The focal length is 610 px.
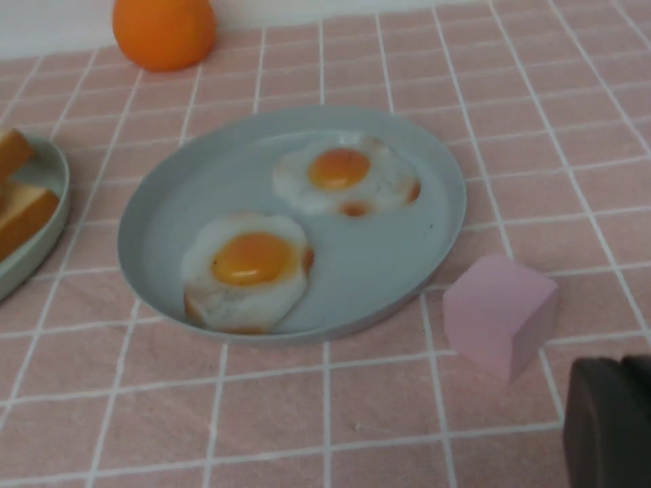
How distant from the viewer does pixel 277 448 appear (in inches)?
9.91

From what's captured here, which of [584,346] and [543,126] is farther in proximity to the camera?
[543,126]

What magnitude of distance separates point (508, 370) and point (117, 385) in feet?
0.571

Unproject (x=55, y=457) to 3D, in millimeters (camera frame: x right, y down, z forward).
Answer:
(-112, 89, 265)

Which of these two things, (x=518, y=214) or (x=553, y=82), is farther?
(x=553, y=82)

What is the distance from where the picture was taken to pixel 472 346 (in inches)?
10.20

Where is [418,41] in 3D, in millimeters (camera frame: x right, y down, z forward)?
(74, -161, 488)

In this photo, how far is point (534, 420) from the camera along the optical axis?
9.55 inches

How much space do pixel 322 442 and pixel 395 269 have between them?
0.098m

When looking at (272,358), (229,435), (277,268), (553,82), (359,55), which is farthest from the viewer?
(359,55)

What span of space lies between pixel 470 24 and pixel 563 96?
12.8 cm

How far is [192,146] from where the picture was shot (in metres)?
0.388

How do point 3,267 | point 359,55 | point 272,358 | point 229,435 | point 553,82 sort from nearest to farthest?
point 229,435 → point 272,358 → point 3,267 → point 553,82 → point 359,55

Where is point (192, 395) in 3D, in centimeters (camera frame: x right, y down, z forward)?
(-5.9, 6.7, 27.7)

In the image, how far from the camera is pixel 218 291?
0.308 meters

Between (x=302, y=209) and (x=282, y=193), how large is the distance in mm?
19

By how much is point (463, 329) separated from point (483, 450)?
0.162ft

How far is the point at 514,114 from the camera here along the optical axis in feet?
1.305

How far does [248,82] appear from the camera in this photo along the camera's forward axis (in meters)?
0.475

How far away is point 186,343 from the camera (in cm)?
29.9

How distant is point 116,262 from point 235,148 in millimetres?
104

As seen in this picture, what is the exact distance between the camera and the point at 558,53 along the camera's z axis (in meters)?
0.444

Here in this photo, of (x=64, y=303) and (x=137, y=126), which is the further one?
(x=137, y=126)
